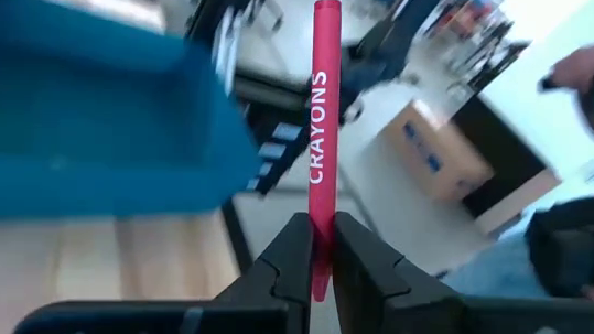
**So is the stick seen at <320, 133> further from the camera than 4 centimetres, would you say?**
Yes.

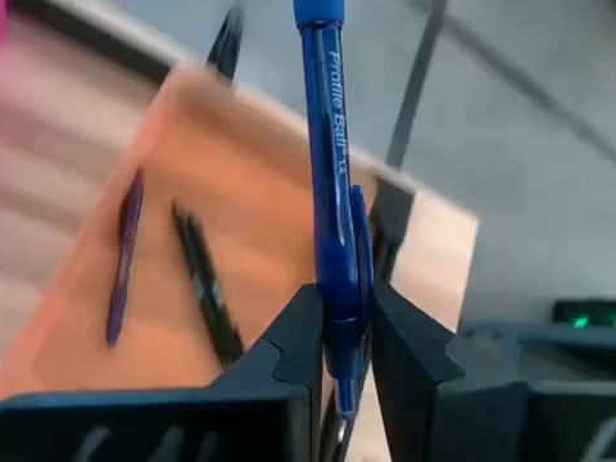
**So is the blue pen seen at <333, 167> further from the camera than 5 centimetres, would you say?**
Yes.

